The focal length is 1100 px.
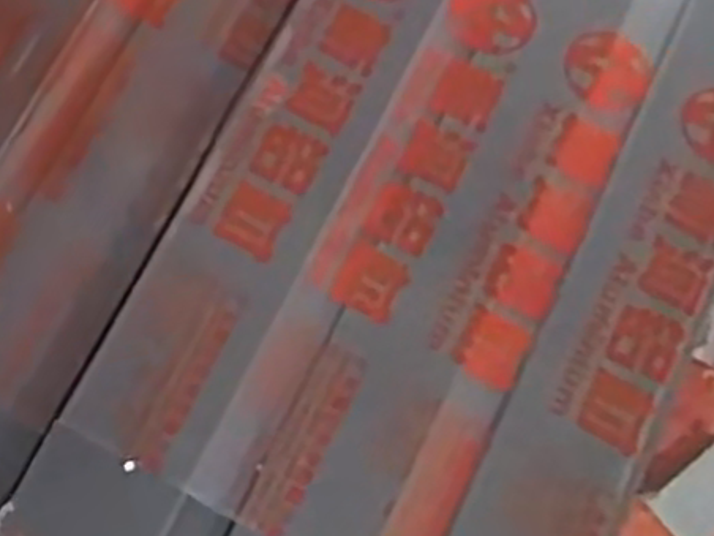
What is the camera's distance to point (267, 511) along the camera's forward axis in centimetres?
28.2

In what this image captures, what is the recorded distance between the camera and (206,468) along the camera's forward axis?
0.926 ft

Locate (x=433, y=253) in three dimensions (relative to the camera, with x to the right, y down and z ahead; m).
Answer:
(0.019, -0.004, 0.311)

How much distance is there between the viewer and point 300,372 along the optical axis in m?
0.296

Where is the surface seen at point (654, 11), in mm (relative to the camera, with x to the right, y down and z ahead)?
(83, -75, 350)

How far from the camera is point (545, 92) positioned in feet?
1.098

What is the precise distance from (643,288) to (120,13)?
0.166 metres

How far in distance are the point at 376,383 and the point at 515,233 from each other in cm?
5.8

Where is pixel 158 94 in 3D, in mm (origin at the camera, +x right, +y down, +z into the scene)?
(-58, -51, 315)

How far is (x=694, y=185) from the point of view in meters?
0.335

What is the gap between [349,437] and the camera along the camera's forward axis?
0.293 meters

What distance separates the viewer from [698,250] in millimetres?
329

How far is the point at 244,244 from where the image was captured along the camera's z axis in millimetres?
302

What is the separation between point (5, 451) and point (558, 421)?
14.5cm

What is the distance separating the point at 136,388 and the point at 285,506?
4.8 centimetres

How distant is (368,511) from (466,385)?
0.043 meters

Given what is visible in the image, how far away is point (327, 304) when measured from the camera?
30.3 cm

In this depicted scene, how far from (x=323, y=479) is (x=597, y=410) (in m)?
0.074
